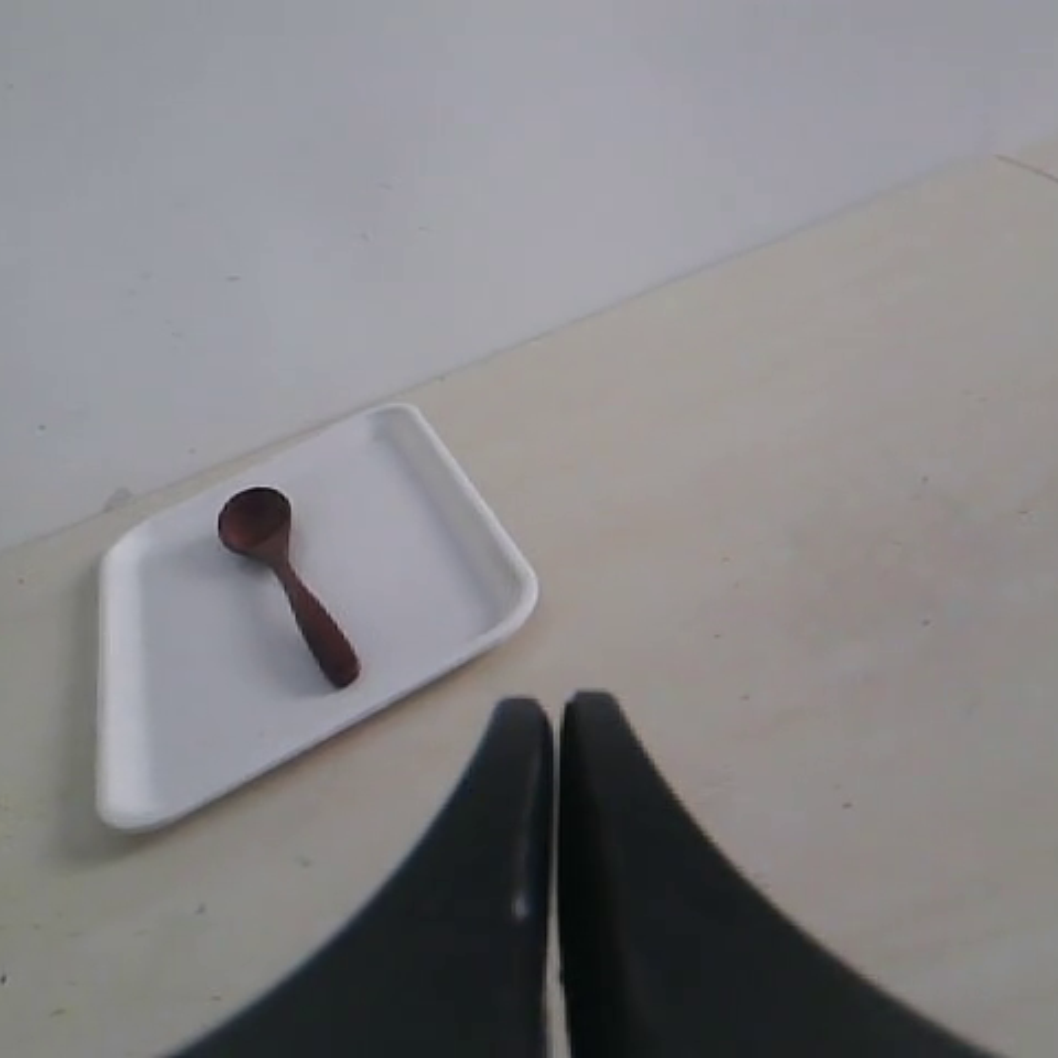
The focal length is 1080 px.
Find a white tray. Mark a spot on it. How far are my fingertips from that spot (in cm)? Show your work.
Where the fingertips would meet: at (551, 773), depth ≈ 12.0 cm
White tray: at (214, 693), depth ≈ 48.7 cm
Forward = object depth - fingertip depth = 48.7 - 12.0 = 36.7 cm
Right of the fingertips ≈ -15.2 cm
Down from the fingertips ≈ 6.1 cm
Total distance = √(forward² + right² + down²) = √(36.7² + (-15.2)² + 6.1²) = 40.2 cm
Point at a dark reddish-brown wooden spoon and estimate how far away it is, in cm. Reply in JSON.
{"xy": [254, 523], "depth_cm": 59.1}
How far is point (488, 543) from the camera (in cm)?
50.6
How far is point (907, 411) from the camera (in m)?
0.49
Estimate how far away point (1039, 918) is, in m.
0.29
